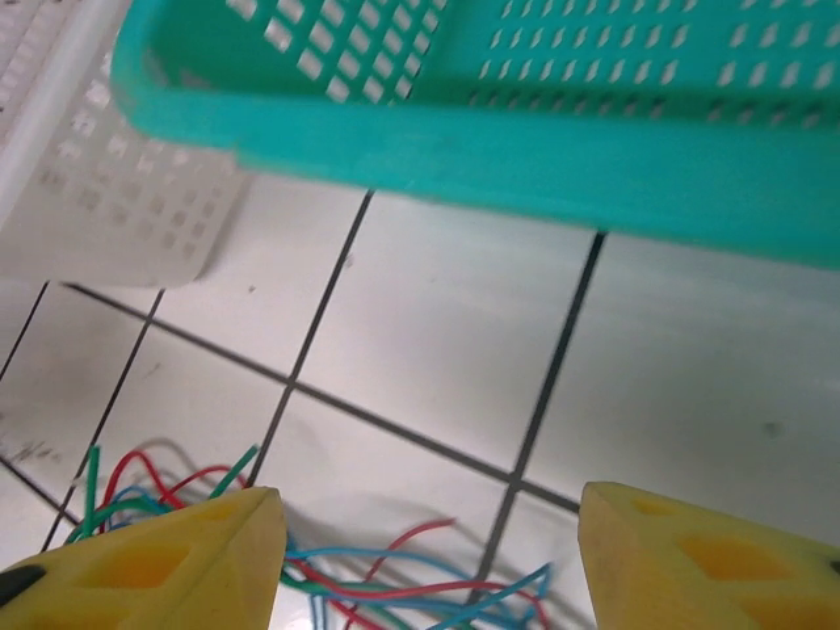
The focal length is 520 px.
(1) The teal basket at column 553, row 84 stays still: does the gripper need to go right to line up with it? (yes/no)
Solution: Yes.
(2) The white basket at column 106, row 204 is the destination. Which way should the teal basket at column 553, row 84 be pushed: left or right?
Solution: Left.
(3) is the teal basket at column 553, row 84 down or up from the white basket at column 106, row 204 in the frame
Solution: Up.
